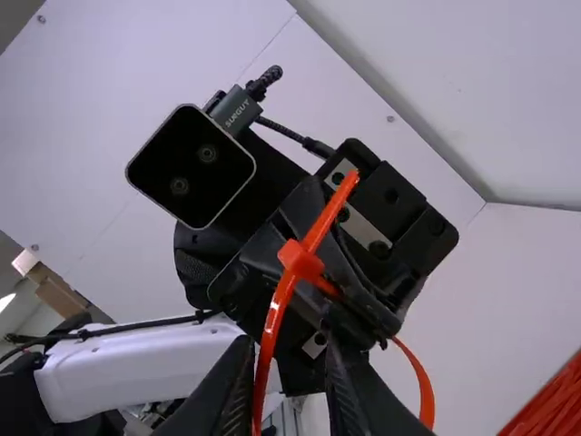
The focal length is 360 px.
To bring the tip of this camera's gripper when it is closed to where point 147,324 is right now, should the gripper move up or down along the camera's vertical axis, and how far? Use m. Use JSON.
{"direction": "down", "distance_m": 0.048}

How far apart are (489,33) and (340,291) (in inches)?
21.17

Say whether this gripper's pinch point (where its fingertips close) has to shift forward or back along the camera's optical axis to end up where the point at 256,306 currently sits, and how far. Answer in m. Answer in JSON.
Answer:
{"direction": "forward", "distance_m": 0.065}

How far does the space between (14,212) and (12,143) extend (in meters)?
0.145

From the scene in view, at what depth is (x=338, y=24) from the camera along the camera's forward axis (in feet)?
2.474

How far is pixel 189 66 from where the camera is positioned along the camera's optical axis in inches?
29.70

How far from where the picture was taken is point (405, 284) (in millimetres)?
129

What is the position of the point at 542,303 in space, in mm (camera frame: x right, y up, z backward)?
(367, -120, -516)

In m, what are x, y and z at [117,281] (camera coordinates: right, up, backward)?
(-0.389, -0.132, -0.791)

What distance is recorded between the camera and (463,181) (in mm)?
826

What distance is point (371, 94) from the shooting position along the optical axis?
792 mm

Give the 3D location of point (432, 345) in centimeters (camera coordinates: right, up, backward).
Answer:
(25.3, -22.2, -63.6)

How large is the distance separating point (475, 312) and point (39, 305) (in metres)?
4.590

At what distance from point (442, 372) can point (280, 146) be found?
535mm

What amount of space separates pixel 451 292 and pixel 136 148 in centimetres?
71.9

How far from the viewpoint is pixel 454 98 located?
25.59 inches

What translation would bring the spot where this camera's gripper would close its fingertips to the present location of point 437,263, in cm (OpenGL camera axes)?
(6.1, 1.7, -5.6)

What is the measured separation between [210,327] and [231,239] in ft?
0.375

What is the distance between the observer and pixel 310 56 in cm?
77.3

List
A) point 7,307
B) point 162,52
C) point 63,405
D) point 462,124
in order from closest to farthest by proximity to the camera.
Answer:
point 63,405, point 462,124, point 162,52, point 7,307

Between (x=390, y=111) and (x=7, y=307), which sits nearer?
(x=390, y=111)

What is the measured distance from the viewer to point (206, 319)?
0.271 m

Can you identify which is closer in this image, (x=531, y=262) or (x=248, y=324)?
(x=248, y=324)

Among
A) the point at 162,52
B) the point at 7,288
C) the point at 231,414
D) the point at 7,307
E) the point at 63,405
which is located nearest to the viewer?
the point at 231,414

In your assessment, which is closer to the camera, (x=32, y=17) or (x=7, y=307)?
(x=32, y=17)

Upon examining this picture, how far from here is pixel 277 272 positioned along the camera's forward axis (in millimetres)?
117

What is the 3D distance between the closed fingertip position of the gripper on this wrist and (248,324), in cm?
7.1
